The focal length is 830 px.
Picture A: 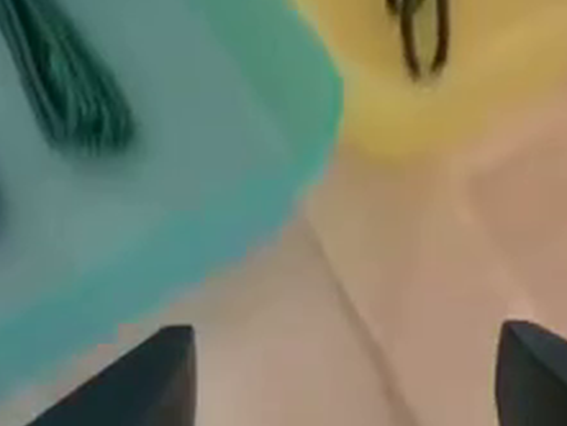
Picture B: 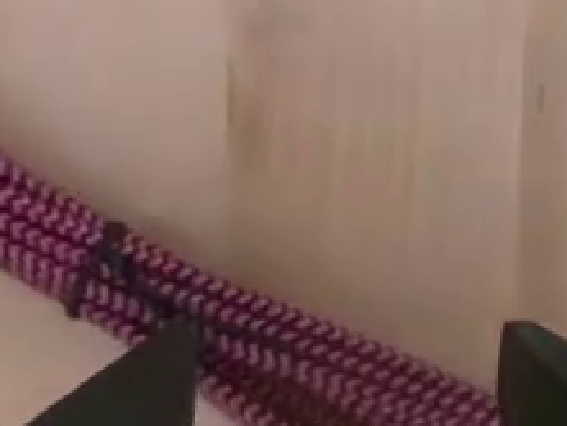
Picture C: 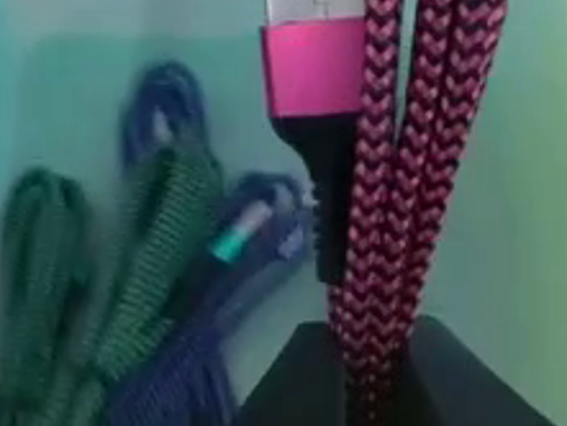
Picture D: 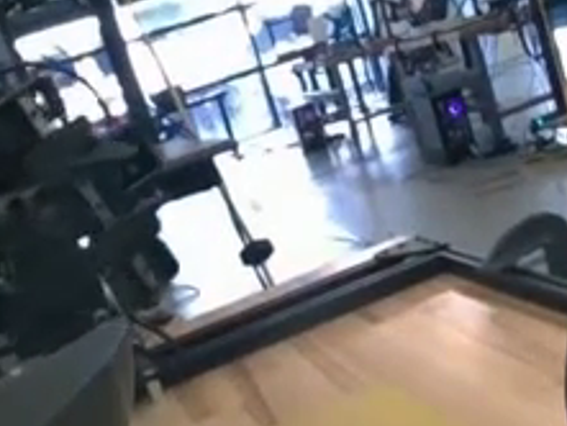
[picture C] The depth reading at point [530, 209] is 11.4 in.
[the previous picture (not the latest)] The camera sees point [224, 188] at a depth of 10.3 in.
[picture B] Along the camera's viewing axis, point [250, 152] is 5.3 in out.
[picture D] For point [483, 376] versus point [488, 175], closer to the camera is point [483, 376].
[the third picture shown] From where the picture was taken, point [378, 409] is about 3.6 in away.
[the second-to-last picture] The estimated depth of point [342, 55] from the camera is 3.6 in.
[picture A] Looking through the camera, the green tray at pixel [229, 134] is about 10.3 in away.
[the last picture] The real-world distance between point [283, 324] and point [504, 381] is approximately 10.9 in.
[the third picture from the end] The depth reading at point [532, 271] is 5.2 in.
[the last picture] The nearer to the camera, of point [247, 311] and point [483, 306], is point [483, 306].
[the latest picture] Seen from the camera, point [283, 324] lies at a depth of 32.0 in.
